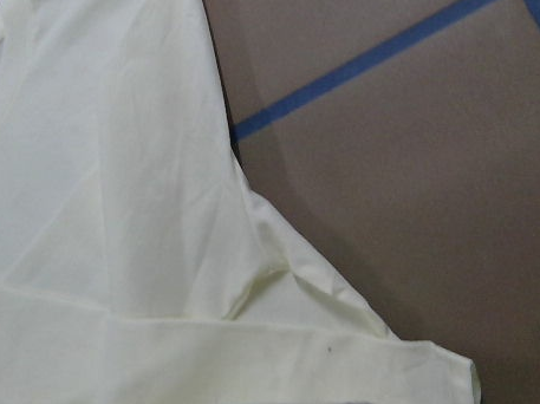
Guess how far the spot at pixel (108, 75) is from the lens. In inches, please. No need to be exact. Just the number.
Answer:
14
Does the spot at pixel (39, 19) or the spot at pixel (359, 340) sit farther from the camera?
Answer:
spot at pixel (39, 19)
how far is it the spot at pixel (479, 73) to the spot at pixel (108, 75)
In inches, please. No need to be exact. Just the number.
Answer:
9
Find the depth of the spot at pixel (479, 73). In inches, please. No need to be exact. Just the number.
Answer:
11
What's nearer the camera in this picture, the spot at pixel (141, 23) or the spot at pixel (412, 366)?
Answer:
spot at pixel (412, 366)
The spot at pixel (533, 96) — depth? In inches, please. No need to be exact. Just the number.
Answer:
11
